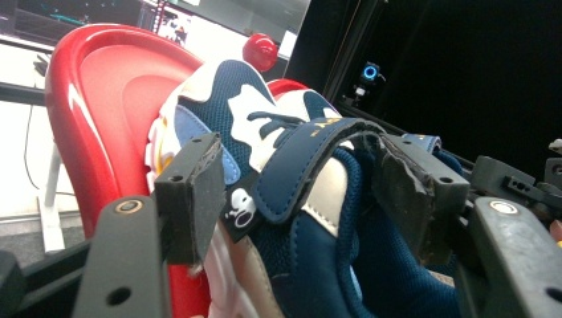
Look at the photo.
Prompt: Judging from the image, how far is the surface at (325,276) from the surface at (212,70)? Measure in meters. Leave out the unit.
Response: 0.13

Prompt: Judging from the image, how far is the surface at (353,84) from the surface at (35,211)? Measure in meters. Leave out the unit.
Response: 1.72

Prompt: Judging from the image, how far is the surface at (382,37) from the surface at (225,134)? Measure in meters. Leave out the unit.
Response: 1.47

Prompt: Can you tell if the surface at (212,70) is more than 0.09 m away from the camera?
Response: yes

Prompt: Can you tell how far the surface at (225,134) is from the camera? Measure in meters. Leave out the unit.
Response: 0.14

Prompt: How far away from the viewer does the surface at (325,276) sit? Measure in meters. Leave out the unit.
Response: 0.09

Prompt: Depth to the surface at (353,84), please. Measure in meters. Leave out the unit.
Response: 1.46

